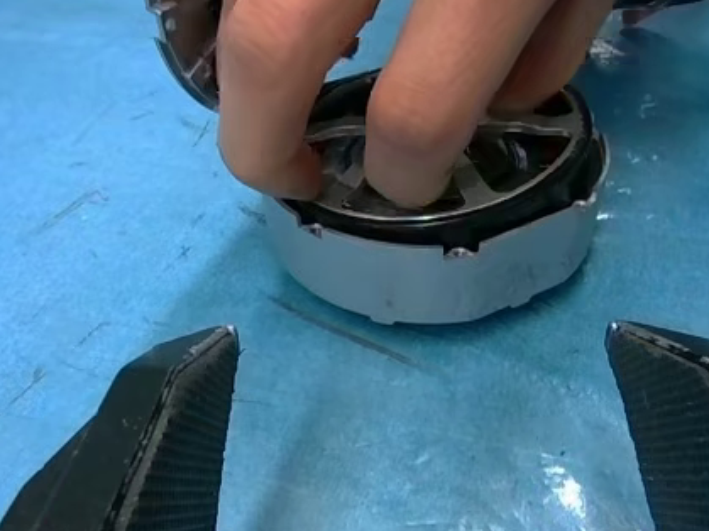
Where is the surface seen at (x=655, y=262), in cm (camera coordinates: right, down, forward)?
(8.2, 0.0, 17.9)

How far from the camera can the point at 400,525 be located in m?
0.125

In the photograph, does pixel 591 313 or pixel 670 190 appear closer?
pixel 591 313

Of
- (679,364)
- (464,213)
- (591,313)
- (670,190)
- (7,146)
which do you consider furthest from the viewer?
(7,146)

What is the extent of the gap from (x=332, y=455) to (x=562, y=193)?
0.254ft

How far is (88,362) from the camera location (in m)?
0.167

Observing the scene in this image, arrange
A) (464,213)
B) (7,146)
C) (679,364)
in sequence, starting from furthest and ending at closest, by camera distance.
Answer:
(7,146) > (464,213) > (679,364)

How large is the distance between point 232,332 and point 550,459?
7.0cm

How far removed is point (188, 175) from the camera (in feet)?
0.756

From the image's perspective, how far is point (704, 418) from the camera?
0.076 m

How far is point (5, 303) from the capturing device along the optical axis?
187 mm

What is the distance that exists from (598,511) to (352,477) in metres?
0.048

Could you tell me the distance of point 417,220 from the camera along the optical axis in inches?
5.69

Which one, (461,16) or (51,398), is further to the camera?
(51,398)

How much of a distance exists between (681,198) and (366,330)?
108 millimetres

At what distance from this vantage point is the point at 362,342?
165mm

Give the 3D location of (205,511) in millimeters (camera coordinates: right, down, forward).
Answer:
(-20, 34, 90)

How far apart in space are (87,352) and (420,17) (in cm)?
11.6

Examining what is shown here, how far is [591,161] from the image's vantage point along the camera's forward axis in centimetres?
16.0

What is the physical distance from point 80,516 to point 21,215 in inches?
7.23

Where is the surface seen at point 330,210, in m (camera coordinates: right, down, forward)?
(-0.005, -0.012, 0.152)

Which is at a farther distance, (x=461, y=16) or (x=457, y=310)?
(x=457, y=310)

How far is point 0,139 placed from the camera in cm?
26.2
